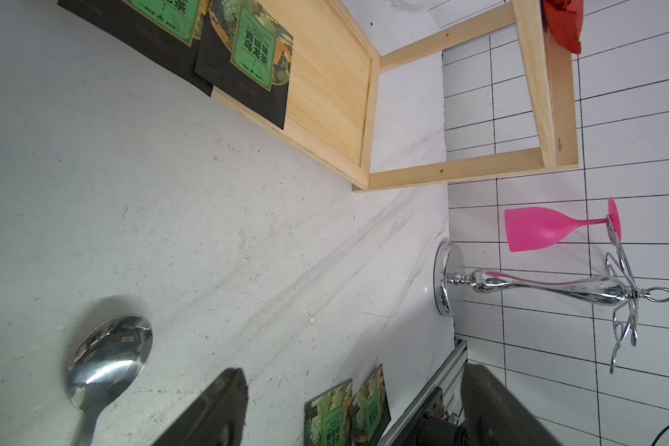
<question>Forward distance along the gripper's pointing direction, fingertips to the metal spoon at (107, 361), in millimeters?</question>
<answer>42 mm.</answer>
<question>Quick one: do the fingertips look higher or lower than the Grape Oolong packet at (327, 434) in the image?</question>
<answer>Higher.</answer>
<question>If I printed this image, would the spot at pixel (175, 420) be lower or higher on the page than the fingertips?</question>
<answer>Lower.</answer>
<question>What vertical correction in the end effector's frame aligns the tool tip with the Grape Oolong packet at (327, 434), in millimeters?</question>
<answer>255 mm down.</answer>
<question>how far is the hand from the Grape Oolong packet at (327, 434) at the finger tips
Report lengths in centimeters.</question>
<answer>28.2 cm.</answer>
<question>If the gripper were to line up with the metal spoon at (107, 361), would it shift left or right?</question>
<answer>Left.</answer>
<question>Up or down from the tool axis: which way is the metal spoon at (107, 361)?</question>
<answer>Down.</answer>
